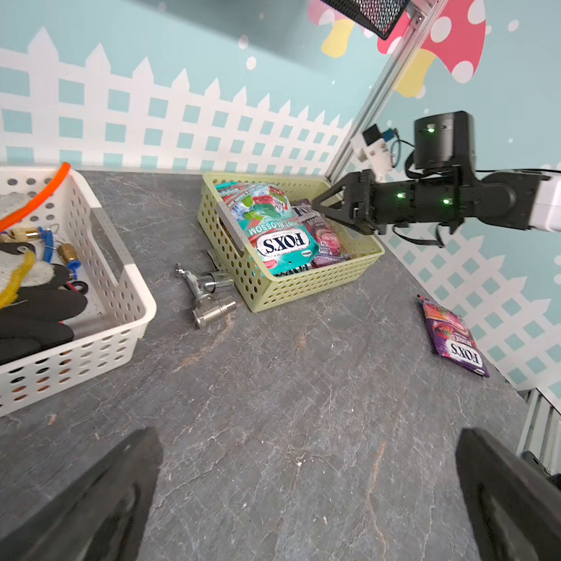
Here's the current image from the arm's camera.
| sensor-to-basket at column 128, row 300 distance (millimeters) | 310 |
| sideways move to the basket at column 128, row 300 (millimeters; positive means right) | -172 |
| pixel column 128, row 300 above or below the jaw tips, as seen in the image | above |
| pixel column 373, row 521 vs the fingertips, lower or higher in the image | lower |
